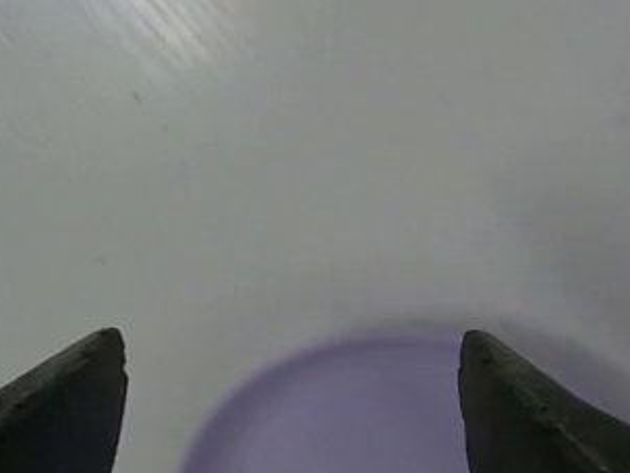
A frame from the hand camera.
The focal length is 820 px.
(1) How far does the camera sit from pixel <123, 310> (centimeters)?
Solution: 33.5 cm
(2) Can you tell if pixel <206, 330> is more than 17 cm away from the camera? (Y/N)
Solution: Y
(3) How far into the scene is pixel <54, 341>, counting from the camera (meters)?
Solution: 0.346 m
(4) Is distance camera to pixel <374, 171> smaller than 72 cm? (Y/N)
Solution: Y
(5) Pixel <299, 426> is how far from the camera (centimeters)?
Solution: 32.9 cm
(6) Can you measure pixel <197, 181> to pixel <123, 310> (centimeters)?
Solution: 6.5 cm
